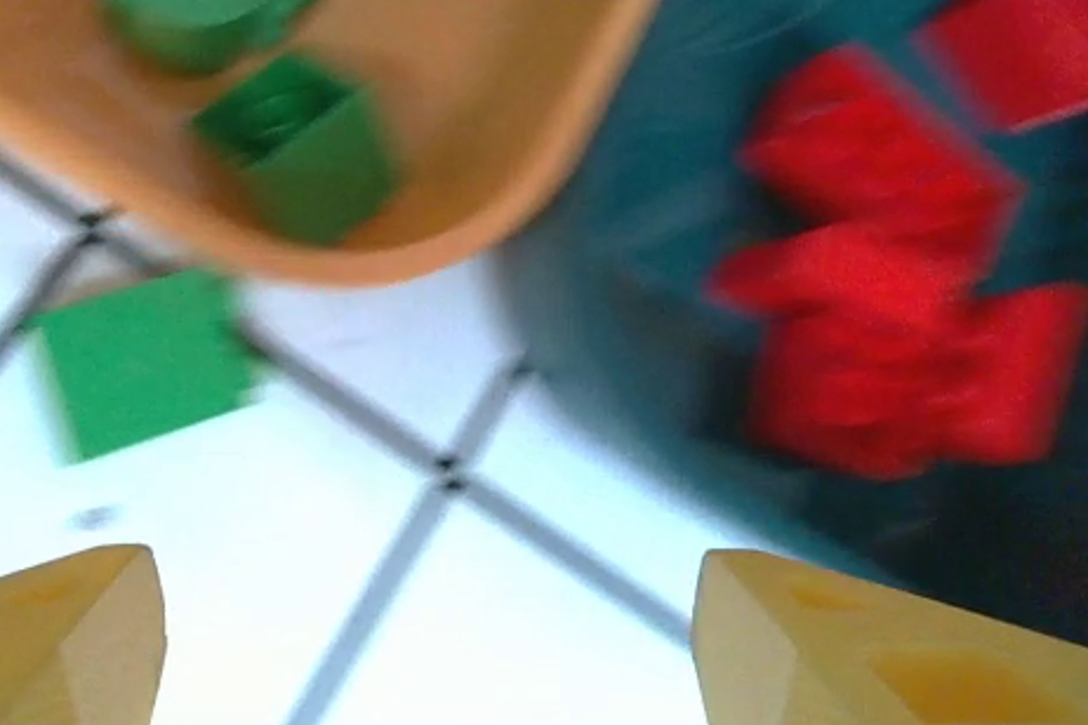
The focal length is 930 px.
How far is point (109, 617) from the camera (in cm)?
8.0
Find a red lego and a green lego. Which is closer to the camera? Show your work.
Red lego: pixel (1044, 36), depth ≈ 25.3 cm
Green lego: pixel (295, 130), depth ≈ 19.7 cm
Depths: 19.7 < 25.3
Closer: green lego
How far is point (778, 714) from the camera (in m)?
0.074
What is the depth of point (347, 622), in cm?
20.8
